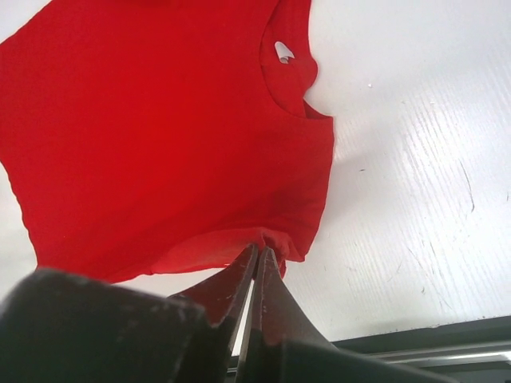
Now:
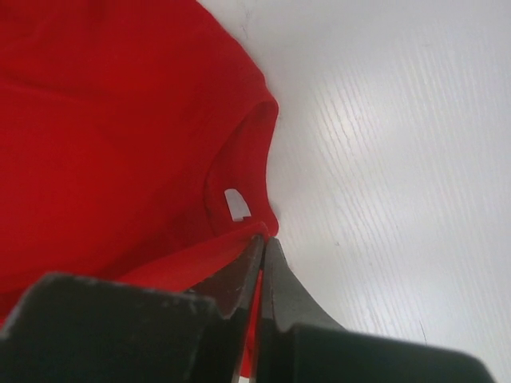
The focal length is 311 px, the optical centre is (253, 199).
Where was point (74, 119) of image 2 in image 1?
[146, 17]
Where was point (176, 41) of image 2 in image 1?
out of view
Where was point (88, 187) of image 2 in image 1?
[155, 67]
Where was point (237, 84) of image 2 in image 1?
out of view
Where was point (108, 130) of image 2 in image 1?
[168, 22]
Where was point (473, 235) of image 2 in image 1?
[497, 63]
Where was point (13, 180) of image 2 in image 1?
[109, 68]
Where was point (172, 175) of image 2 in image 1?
[213, 48]
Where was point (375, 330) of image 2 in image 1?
[405, 182]
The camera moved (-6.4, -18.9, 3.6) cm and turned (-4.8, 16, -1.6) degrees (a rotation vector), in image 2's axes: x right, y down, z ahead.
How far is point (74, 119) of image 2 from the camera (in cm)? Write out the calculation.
Same point in image 1: (146, 17)
Lens distortion: too large to triangulate
Depth by eye ≈ 27.0 cm
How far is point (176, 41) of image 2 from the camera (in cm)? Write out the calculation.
Same point in image 1: out of view, so can't triangulate
Depth by eye ≈ 25.5 cm
